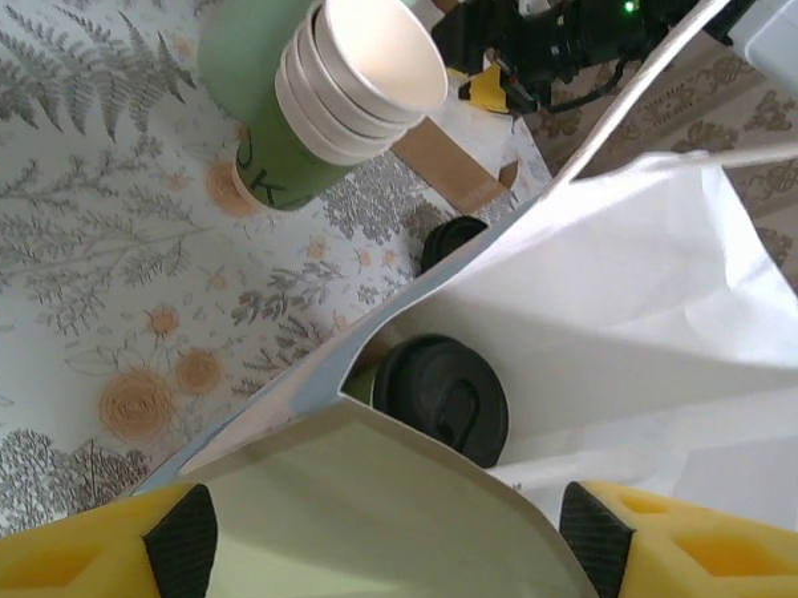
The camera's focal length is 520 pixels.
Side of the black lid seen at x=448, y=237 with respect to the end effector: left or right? Pretty sure it's right.
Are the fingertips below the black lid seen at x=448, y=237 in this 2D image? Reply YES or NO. YES.
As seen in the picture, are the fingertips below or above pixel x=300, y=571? In the picture, the fingertips are above pixel x=300, y=571.
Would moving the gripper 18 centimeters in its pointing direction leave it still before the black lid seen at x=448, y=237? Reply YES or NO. YES
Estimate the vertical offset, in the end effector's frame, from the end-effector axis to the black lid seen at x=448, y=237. It's 6.8 centimeters down.
